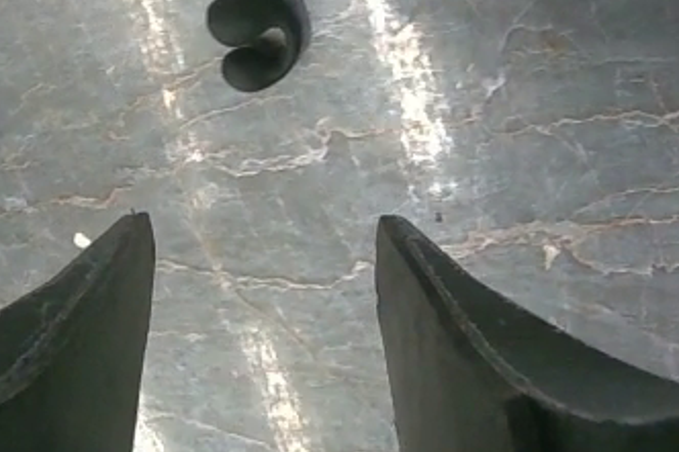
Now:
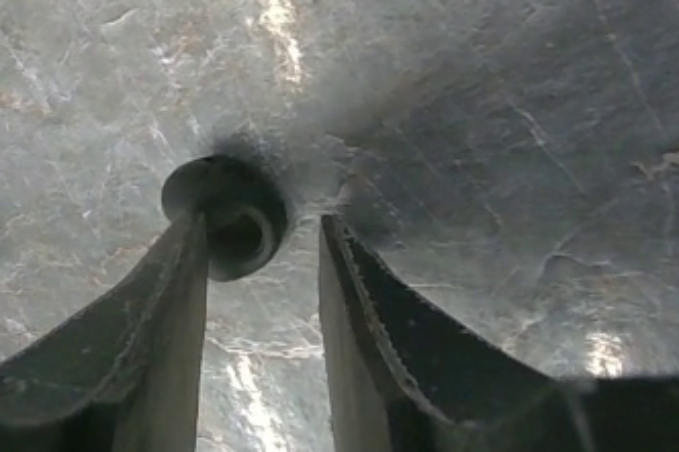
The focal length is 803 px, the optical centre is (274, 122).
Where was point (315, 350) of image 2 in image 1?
[317, 154]
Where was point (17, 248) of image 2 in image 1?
[30, 119]
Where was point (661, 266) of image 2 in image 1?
[588, 22]
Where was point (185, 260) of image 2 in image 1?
on the gripper
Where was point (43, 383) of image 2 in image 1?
on the gripper
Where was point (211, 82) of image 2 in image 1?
out of view
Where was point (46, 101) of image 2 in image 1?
out of view
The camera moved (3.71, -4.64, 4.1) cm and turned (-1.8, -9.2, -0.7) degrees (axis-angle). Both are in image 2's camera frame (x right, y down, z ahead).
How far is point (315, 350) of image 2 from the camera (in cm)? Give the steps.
Same point in image 1: (317, 154)
Lens distortion: small
With the camera's turn undone = (317, 154) rotated by (1.8, 9.2, 0.7) degrees = (448, 130)
Disparity in y = 130 - 350 = -220 px
Pixels from centre = 130 - 122 = 8 px
Depth = (focal length * move down - pixels from centre * move ahead) / disparity = (803 * (-4.64) - 8 * 4.1) / (-220) = (-3725.92 - 32.8) / (-220) = -3758.72 / (-220) = 17.1 cm
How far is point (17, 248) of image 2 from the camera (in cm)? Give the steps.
Same point in image 1: (30, 119)
Lens distortion: small
With the camera's turn undone = (30, 119) rotated by (1.8, 9.2, 0.7) degrees = (166, 92)
Disparity in y = 92 - 248 = -156 px
Pixels from centre = 92 - 122 = -30 px
Depth = (focal length * move down - pixels from centre * move ahead) / disparity = (803 * (-4.64) - (-30) * 4.1) / (-156) = (-3725.92 - (-123)) / (-156) = -3602.92 / (-156) = 23.1 cm
